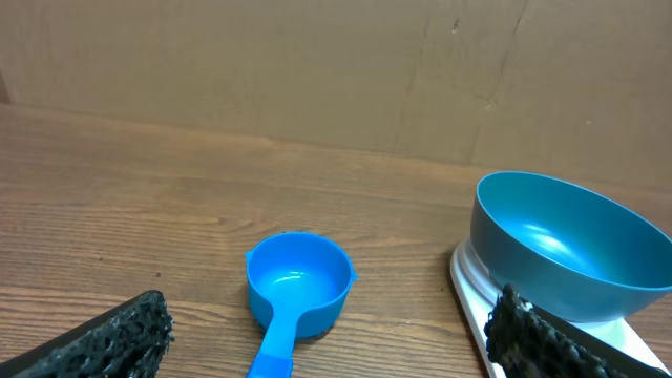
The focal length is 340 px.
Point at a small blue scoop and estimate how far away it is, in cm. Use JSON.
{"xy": [301, 276], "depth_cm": 31.8}
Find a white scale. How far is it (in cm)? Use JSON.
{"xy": [477, 289], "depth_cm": 31.6}
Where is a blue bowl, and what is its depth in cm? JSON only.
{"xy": [565, 246], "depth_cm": 36.5}
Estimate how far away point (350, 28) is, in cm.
53.2
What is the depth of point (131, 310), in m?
0.08
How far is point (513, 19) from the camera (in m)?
0.53
